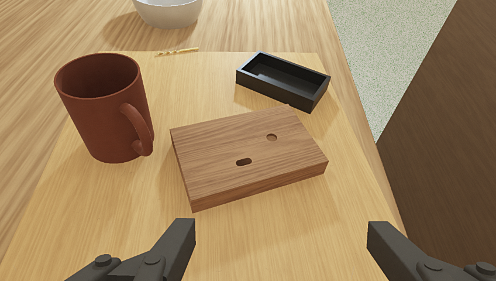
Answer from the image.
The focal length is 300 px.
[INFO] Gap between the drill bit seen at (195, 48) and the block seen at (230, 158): 7 inches
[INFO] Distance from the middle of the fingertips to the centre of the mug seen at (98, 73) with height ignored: 9 inches
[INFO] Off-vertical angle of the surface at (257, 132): 90°
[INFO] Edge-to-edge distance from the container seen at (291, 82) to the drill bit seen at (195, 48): 4 inches
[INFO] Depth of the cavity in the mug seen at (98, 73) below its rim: 3 inches
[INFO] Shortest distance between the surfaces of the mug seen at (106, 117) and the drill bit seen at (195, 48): 5 inches
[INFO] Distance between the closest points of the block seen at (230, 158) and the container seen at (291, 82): 1 inch
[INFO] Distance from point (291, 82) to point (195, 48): 6 inches
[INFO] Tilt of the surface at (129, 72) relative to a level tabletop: 90°
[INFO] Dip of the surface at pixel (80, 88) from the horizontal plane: 89°
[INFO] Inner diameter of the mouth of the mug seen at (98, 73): 3 inches
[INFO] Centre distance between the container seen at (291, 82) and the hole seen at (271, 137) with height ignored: 5 inches
